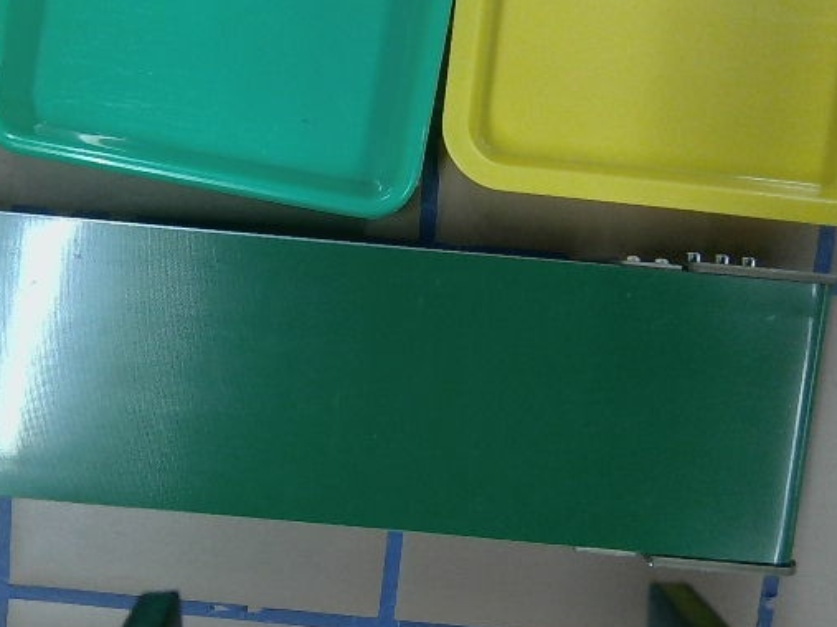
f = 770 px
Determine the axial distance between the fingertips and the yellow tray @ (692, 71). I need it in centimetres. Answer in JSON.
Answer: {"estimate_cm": 30.2}
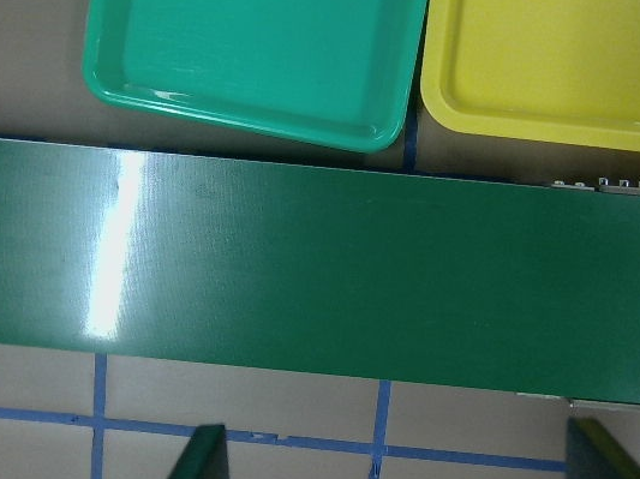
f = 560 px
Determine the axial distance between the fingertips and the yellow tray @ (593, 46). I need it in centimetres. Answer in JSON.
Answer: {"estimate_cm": 30.1}
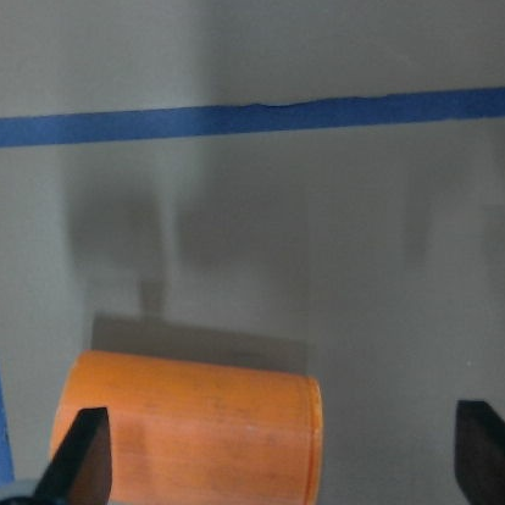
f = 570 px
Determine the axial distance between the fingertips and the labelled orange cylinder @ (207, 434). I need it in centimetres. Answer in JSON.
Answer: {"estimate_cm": 0.8}
